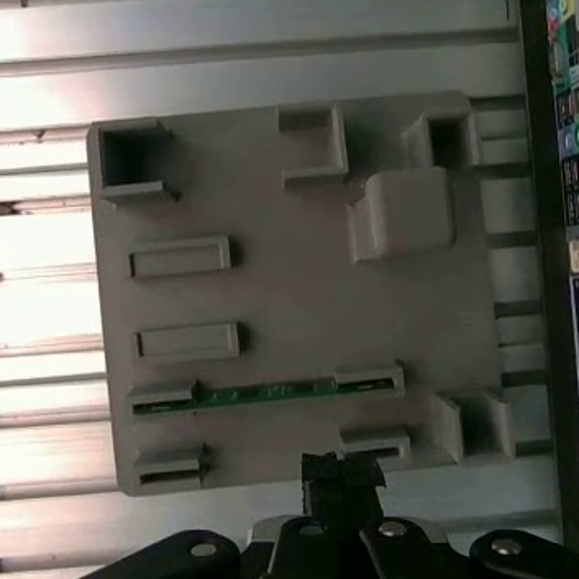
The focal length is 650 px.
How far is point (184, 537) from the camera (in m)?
0.11
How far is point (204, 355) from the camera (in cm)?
34.6
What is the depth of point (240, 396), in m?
0.35
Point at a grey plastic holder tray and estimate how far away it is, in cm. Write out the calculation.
Location: (292, 251)
Endpoints: (102, 311), (488, 273)
Apparent size = √((488 − 102)² + (311 − 273)²) = 388 px
Actual size ≈ 21.5 cm
Depth = focal length × actual size / apparent size = 650 × 21.5 / 388 = 36.0 cm
